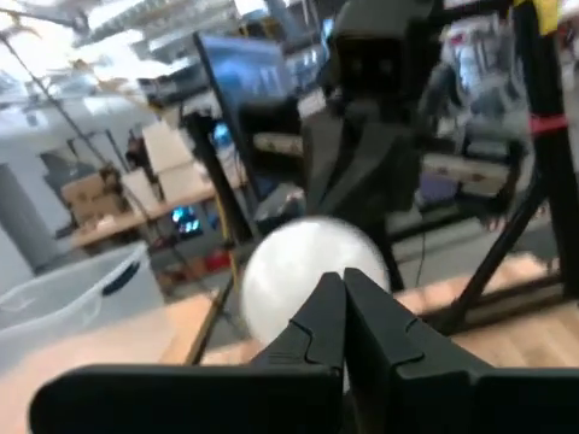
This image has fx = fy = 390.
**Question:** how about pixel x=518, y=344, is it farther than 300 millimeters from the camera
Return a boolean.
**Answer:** true

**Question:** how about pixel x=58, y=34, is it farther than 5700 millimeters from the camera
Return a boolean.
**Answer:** false

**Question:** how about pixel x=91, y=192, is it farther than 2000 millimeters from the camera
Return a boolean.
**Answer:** true

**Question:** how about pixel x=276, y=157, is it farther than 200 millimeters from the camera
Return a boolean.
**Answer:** true

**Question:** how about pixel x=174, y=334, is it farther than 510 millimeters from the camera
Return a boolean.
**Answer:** true

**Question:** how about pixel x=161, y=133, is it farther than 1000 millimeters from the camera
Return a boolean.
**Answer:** true

